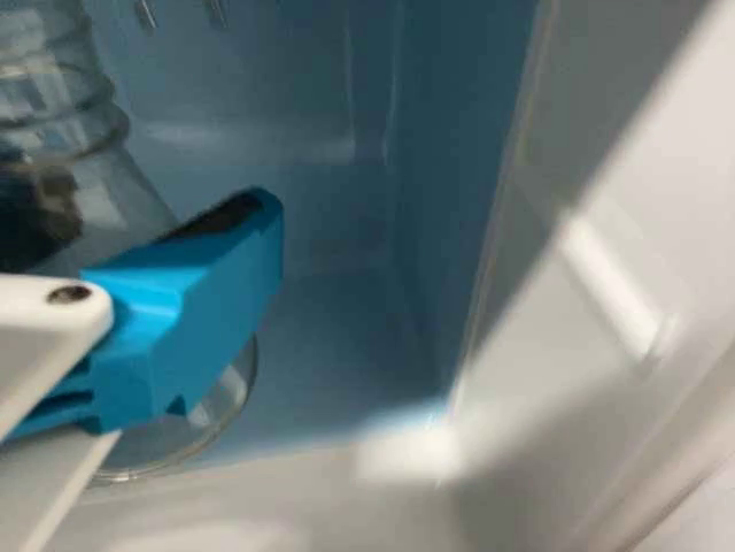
Q: What's the camera depth reading for the spot at (x=346, y=398)? No need to be exact.
A: 282mm
Q: quick q: the spot at (x=632, y=515) under 200mm from the cam? Answer yes or no.
A: yes
Q: Range to the spot at (x=283, y=400)? No need to be exact.
A: 281mm
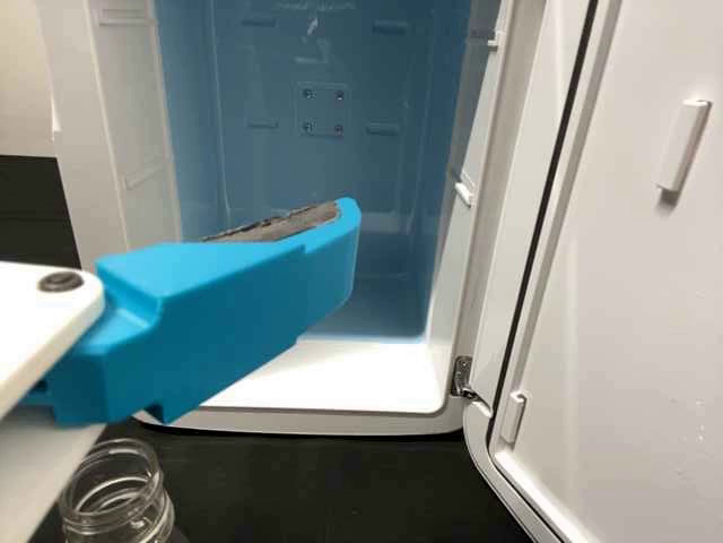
Q: What's the camera depth reading for the spot at (x=585, y=72)? No need to be exact.
A: 229mm
Q: quick q: the spot at (x=505, y=301) under 700mm from the cam? Answer yes or no.
A: yes
Q: Range to the spot at (x=659, y=189)? No need to be exact.
A: 208mm
